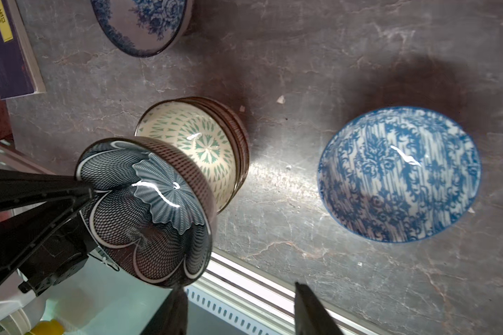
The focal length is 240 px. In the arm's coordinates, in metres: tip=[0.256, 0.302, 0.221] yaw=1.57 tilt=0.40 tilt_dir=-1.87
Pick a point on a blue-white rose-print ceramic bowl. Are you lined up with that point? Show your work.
Blue-white rose-print ceramic bowl: at (142, 4)
Where the gripper would land: (305, 152)
Error right in the image: about -0.197 m
Error up in the image: about 0.151 m
Image right, in the arm's axes = (cos(yaw), sin(yaw)) = (cos(1.57), sin(1.57)) = (0.001, 1.000)
Image up, in the arm's axes = (-sin(yaw), cos(yaw)) = (-1.000, 0.001)
Move = error right * image right + error up * image up = -0.197 * (0.001, 1.000) + 0.151 * (-1.000, 0.001) = (-0.151, -0.197) m
New position = tip + move = (0.256, 0.302) + (-0.151, -0.197) = (0.105, 0.105) m
Distance to move = sqrt((-0.151)^2 + (-0.197)^2) = 0.248 m
Lined up (within 0.02 m)? 0.248 >= 0.02, so no
